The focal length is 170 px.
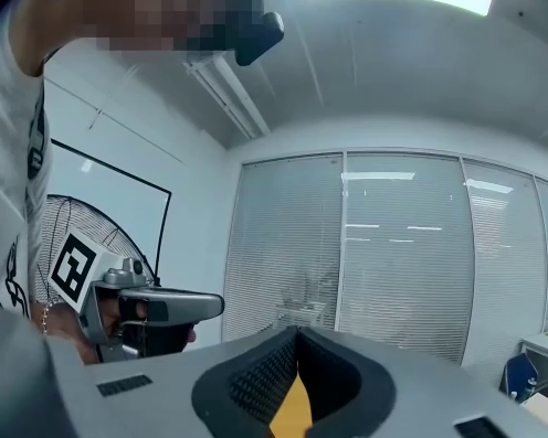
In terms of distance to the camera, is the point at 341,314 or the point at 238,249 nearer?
the point at 341,314

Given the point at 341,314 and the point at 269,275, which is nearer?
the point at 341,314

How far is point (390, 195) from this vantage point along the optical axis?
122.8 centimetres

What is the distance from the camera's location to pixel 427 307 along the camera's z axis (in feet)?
2.761

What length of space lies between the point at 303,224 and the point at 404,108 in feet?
5.749

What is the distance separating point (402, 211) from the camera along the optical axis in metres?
1.148

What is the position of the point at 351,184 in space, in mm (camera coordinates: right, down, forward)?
(689, -322, 1396)

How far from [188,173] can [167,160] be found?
256mm

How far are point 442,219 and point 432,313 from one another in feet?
2.577

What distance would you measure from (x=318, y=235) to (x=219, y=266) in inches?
42.99

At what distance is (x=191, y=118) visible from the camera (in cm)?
171.2

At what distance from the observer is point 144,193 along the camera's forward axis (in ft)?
4.271

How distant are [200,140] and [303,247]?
5.415 feet

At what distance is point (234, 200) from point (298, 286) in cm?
116.8

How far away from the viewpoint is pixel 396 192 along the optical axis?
1.214 m

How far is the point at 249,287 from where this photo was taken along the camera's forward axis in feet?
4.884

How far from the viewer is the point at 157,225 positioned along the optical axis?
4.549 feet

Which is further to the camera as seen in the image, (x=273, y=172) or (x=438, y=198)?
(x=273, y=172)

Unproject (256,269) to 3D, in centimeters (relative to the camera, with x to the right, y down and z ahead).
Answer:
(-16.6, 47.2, 151.2)

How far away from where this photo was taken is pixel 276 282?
1.398 meters

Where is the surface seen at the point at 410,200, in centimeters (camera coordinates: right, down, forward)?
(113.7, -19.4, 114.3)
